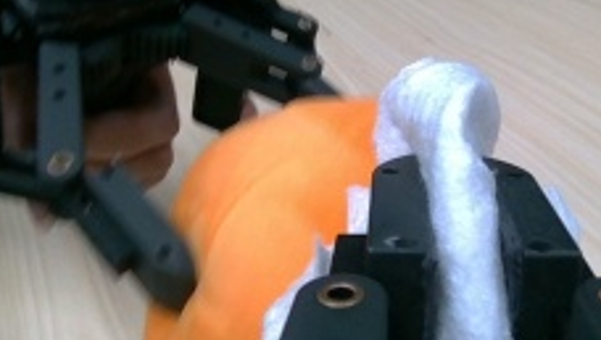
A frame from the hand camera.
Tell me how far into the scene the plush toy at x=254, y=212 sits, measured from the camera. 4.5 inches
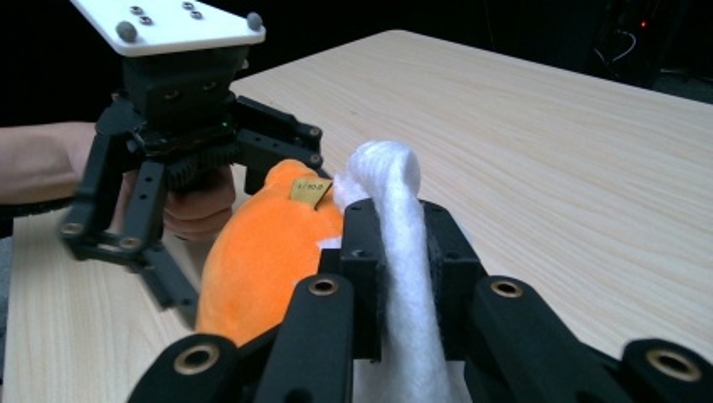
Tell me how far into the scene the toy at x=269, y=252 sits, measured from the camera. 4.3 inches
